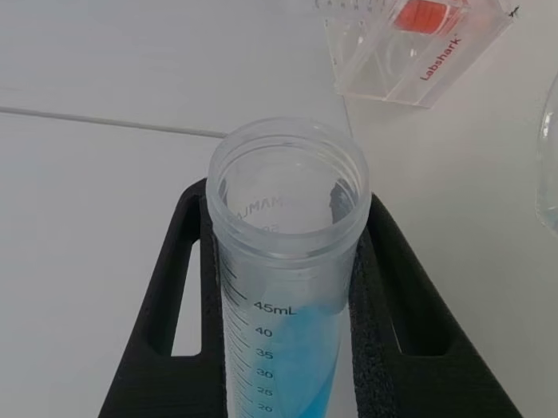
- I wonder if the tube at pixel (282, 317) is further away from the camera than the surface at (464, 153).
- No.
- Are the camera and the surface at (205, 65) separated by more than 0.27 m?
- Yes.
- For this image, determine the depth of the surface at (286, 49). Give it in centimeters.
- 51.1 cm.
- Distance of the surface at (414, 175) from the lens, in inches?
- 16.2 in.
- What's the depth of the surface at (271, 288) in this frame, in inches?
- 4.2 in.
